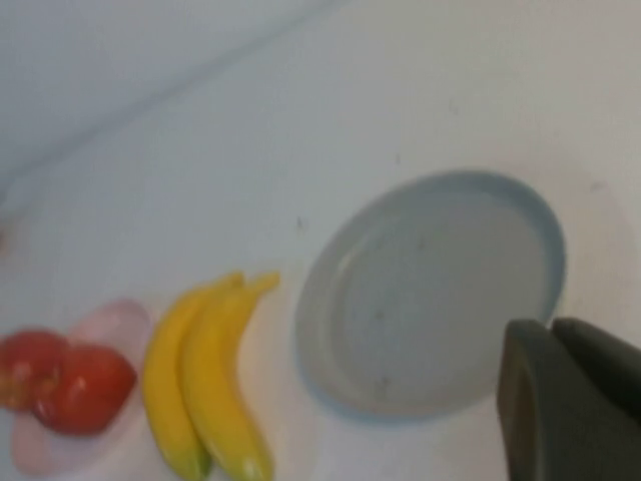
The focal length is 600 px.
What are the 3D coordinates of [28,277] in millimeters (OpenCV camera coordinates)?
(-342, 36, 734)

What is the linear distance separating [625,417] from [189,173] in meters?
0.62

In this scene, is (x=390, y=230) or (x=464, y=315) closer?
(x=464, y=315)

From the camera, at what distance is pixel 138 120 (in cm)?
84.7

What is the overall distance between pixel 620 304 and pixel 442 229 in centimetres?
13.1

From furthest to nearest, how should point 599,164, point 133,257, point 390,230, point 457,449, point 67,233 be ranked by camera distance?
point 67,233
point 133,257
point 390,230
point 599,164
point 457,449

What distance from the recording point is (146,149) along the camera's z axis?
0.77m

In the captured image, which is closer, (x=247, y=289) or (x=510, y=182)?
(x=510, y=182)

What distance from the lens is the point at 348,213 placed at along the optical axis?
19.15 inches

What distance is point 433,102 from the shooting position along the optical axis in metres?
0.52

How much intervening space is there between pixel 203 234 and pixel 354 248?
0.590ft

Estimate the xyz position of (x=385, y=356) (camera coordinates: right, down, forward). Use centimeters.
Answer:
(4.7, 7.0, 38.7)

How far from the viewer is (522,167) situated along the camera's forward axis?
16.39 inches

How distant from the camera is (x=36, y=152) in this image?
98.4 cm

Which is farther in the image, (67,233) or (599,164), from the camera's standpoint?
(67,233)

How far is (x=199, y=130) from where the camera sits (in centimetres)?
72.1

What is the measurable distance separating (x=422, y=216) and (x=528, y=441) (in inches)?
13.89

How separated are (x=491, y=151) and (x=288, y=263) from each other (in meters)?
0.18

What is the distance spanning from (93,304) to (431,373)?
383mm

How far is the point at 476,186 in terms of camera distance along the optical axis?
1.377 feet

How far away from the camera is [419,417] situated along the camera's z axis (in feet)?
1.14

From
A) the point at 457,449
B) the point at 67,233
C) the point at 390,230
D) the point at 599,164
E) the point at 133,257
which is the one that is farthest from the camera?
the point at 67,233

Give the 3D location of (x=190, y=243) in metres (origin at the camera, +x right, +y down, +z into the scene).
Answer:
(-0.116, -0.004, 0.579)
